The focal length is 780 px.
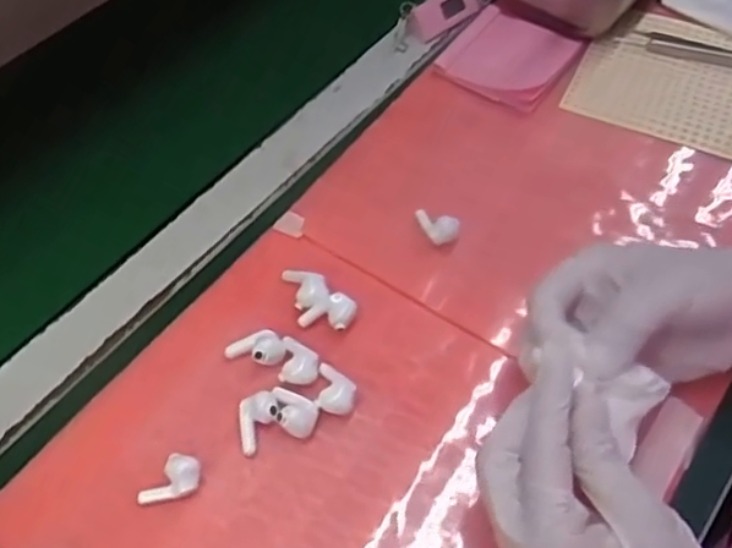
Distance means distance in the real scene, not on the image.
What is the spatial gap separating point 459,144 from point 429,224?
0.076 m

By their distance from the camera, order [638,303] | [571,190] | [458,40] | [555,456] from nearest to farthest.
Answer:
[555,456] → [638,303] → [571,190] → [458,40]

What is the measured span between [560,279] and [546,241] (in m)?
0.095

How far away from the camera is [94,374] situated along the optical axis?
41.6 centimetres

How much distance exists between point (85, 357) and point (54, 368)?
17 mm

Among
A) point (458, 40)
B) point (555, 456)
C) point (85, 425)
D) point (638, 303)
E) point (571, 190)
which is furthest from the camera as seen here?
point (458, 40)

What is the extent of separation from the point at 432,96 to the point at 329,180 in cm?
9.6

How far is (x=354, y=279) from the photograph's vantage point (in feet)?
1.442

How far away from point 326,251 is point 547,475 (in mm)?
199

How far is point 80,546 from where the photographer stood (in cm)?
35.8

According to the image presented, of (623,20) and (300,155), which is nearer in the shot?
(300,155)

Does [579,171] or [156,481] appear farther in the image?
[579,171]

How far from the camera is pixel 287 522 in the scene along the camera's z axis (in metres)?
0.361

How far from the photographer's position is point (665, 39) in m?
0.545

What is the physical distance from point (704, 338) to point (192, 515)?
0.253 meters

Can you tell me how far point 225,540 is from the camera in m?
0.358

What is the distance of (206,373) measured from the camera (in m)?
0.405

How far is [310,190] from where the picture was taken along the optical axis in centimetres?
48.0

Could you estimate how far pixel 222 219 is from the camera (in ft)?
1.570

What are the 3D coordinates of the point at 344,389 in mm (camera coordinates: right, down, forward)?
(-11, 58, 387)

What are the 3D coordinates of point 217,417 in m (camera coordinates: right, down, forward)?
(-0.075, 0.072, 0.391)

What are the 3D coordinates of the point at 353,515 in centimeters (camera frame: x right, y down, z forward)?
(-0.6, 11.2, 36.2)

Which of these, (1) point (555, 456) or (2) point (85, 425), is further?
(2) point (85, 425)
